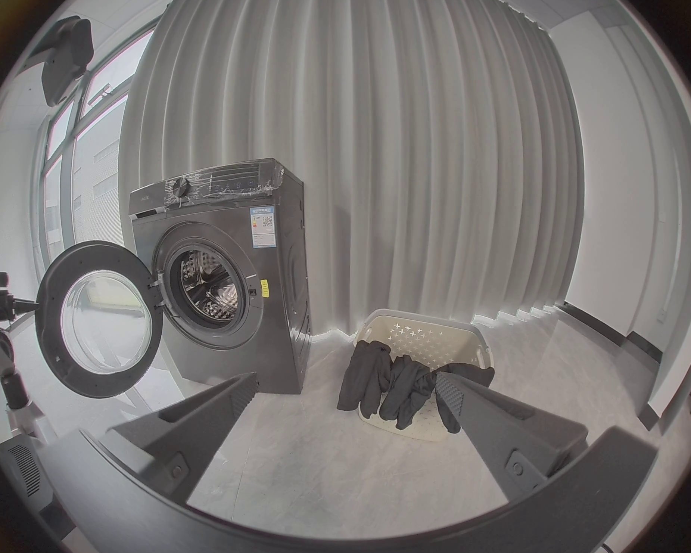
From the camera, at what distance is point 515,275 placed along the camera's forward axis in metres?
1.090

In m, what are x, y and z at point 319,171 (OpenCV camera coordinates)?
(-0.122, -0.498, 0.847)

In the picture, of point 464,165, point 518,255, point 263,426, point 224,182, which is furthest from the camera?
point 518,255

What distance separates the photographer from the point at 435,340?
0.641 metres

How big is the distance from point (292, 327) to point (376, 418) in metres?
0.425

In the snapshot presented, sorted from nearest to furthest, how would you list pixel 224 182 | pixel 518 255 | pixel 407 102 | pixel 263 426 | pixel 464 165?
pixel 224 182, pixel 263 426, pixel 407 102, pixel 464 165, pixel 518 255

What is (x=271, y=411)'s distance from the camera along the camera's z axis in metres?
0.626

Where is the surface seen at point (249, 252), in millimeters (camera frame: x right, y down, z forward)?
(-269, -68, 512)

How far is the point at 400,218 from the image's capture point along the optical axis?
910mm

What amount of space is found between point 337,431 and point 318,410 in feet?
0.373

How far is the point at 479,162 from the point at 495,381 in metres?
1.141

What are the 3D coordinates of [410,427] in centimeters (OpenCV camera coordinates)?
(20.8, 48.4, 50.5)

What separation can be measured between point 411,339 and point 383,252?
0.481m

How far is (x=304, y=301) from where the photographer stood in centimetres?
89.1

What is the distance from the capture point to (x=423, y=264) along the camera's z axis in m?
1.007

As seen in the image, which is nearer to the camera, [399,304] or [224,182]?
[224,182]

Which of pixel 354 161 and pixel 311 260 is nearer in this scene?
pixel 354 161

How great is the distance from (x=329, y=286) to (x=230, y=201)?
0.693 meters

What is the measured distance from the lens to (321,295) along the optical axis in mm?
1047

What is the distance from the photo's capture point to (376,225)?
97.7 centimetres

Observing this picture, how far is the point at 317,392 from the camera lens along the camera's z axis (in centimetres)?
73.3

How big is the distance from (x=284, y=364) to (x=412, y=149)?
1.121 meters

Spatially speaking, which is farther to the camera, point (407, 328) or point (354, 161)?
point (354, 161)
